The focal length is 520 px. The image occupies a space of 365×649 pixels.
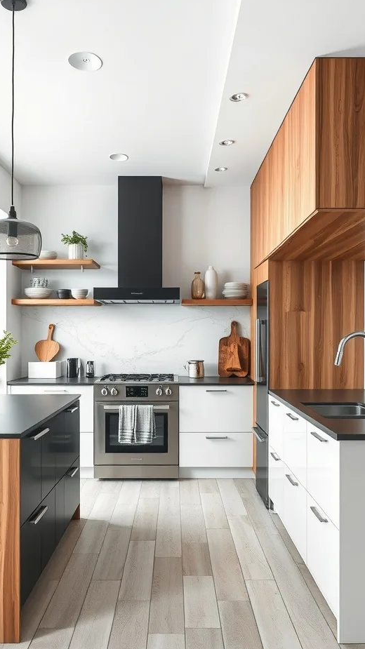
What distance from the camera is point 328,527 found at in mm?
2197

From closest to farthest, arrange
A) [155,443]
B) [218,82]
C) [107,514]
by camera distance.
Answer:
[218,82] < [107,514] < [155,443]

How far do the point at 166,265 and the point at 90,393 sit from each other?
4.67ft

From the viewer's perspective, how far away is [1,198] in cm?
437

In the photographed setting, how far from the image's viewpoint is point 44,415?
2.56 meters

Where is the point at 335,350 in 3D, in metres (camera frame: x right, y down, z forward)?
(1.06, 0.18, 3.63)

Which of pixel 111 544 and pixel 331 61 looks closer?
pixel 331 61

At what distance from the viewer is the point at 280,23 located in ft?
6.88

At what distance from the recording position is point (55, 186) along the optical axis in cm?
501

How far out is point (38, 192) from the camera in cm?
501

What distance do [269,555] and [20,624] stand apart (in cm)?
141

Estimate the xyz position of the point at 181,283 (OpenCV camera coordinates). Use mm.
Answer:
(-10, -392, 4995)

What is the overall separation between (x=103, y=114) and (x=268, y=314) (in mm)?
1739

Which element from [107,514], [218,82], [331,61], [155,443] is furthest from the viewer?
[155,443]

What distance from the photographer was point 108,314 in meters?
4.99

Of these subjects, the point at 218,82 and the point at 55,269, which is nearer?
the point at 218,82

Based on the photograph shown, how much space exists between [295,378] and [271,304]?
1.77 feet

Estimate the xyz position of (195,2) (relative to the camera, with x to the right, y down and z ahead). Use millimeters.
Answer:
(56, -1391, 2224)

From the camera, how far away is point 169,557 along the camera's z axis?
2.91 meters

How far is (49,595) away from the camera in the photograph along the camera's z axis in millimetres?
2477

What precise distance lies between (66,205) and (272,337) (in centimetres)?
254

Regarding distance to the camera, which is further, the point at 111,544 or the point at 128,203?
the point at 128,203

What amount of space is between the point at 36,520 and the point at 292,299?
7.24 ft
